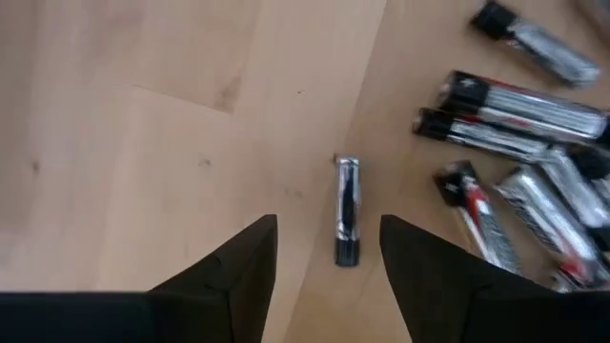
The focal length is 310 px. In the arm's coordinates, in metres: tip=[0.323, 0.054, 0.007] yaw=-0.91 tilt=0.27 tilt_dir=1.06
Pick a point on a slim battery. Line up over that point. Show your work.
Slim battery: at (439, 125)
Going straight down, the gripper lands at: (336, 220)
Error right in the image ≈ 0.035 m
Error up in the image ≈ 0.036 m
Image right, in the arm's axes = (cos(yaw), sin(yaw)) = (cos(-0.91), sin(-0.91)) = (0.614, -0.790)
Image up, in the arm's axes = (-sin(yaw), cos(yaw)) = (0.790, 0.614)
Move = error right × image right + error up × image up = 0.035 × (0.614, -0.790) + 0.036 × (0.790, 0.614) = (0.050, -0.006) m
Target = tip + move = (0.323, 0.054) + (0.050, -0.006) = (0.373, 0.048) m
Distance to move = √(0.050² + (-0.006)²) = 0.050 m
Lined up before moving (within 0.02 m)? 0.050 ≥ 0.02, so no
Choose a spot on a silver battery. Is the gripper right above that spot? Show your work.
Silver battery: at (558, 230)
Going straight down, the gripper lands at: (336, 220)
Error right in the image ≈ 0.077 m
Error up in the image ≈ 0.000 m
Image right, in the arm's axes = (cos(yaw), sin(yaw)) = (cos(-0.91), sin(-0.91)) = (0.614, -0.790)
Image up, in the arm's axes = (-sin(yaw), cos(yaw)) = (0.790, 0.614)
Move = error right × image right + error up × image up = 0.077 × (0.614, -0.790) + 0.000 × (0.790, 0.614) = (0.047, -0.061) m
Target = tip + move = (0.323, 0.054) + (0.047, -0.061) = (0.370, -0.007) m
Distance to move = √(0.047² + (-0.061)²) = 0.077 m
Lined up (within 0.02 m)? 0.077 ≥ 0.02, so no
